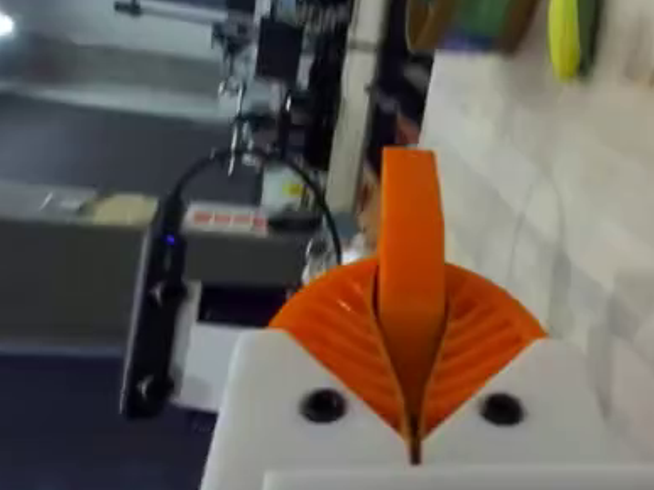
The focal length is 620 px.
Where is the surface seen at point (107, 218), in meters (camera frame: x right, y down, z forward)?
(-1.051, -0.129, 3.131)

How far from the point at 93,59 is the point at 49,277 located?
3.739m

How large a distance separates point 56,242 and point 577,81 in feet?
9.583

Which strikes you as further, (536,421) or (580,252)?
(580,252)

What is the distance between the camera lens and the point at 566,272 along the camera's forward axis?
1.496 ft

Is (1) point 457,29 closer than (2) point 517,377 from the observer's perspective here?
No

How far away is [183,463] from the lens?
2798 millimetres

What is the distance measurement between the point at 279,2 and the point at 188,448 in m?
3.480

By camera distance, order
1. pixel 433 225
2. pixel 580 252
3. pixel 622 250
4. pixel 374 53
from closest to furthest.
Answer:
pixel 433 225 < pixel 622 250 < pixel 580 252 < pixel 374 53

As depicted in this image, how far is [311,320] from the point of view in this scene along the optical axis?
169mm

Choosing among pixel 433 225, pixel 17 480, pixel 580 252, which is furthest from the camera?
pixel 17 480

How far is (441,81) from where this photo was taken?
2.823ft

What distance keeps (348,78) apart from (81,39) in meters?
4.339

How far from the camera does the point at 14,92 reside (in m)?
6.138

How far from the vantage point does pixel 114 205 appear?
3.375 meters

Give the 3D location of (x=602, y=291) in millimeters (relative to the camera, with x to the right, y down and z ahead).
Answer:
(188, 32, 405)

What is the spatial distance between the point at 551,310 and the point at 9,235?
2.980 m

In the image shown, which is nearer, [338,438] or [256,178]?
[338,438]

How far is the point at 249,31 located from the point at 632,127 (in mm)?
5442

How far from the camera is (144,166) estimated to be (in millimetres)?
5031

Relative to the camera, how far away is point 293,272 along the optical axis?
10.218 ft

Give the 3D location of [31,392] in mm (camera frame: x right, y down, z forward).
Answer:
(-1381, 697, 3105)

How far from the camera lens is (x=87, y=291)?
10.062 feet
